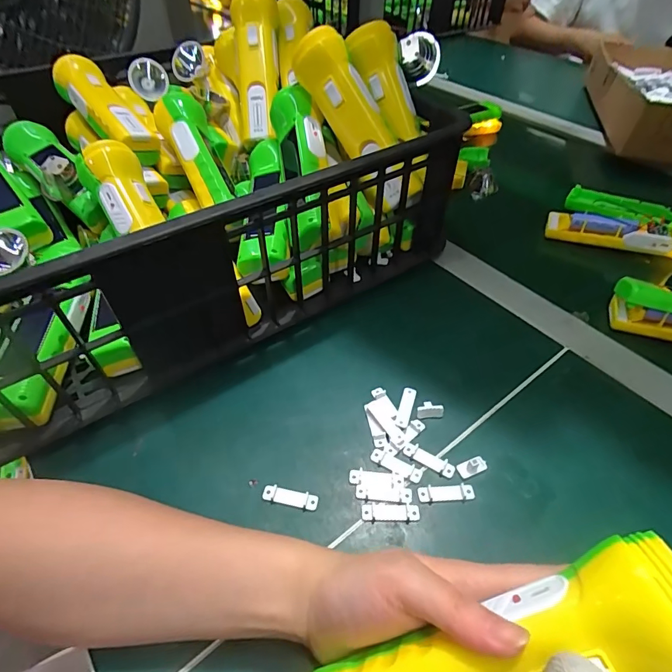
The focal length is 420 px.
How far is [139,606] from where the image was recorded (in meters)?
0.205

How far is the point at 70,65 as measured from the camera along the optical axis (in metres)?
0.445

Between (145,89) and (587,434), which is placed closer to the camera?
(587,434)

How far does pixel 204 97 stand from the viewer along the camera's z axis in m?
0.469

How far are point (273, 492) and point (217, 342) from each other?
13.5 cm

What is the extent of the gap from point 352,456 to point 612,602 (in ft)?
0.574

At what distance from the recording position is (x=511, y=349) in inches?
14.75

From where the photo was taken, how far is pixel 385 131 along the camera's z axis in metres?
0.393

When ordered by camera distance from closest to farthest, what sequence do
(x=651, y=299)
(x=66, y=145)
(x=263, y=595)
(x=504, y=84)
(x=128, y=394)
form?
1. (x=263, y=595)
2. (x=128, y=394)
3. (x=651, y=299)
4. (x=66, y=145)
5. (x=504, y=84)

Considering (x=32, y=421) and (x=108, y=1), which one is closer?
(x=32, y=421)

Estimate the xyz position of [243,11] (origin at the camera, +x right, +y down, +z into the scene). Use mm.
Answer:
(-103, -360, 467)

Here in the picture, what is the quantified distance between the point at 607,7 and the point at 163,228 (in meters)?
1.522

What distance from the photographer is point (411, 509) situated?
0.277m

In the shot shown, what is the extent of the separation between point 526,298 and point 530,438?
6.50 inches

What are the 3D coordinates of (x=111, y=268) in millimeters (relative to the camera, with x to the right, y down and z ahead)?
(-137, -41, 256)

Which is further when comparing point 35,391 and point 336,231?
point 336,231

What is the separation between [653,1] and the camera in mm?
1094

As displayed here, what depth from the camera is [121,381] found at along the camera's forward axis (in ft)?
1.108

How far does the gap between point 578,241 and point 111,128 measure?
20.45 inches

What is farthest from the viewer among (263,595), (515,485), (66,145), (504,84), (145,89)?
(504,84)

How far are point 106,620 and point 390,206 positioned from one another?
0.357 m

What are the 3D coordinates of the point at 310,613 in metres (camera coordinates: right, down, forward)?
(-0.012, 0.131, 0.198)

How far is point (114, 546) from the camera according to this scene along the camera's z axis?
0.211 m
